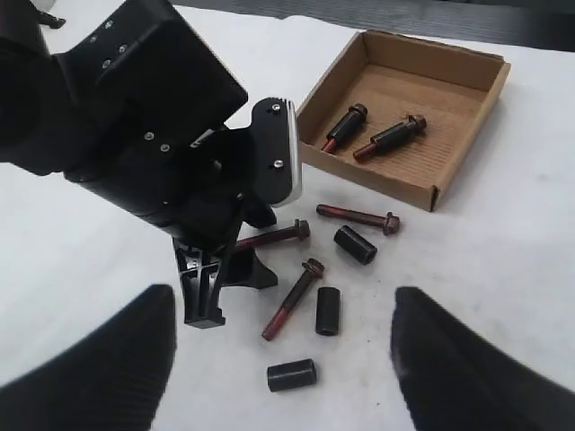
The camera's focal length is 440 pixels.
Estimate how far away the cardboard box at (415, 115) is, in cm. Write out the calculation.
Actual span ≈ 15.6 cm
Edges: (322, 79), (475, 138)
Apparent span = √((475 − 322)² + (138 − 79)²) = 164 px
Depth = focal length × actual span ÷ apparent span = 440 × 15.6 ÷ 164 = 41.9 cm
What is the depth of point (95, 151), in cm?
21.9
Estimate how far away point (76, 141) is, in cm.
21.1
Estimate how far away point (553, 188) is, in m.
0.367
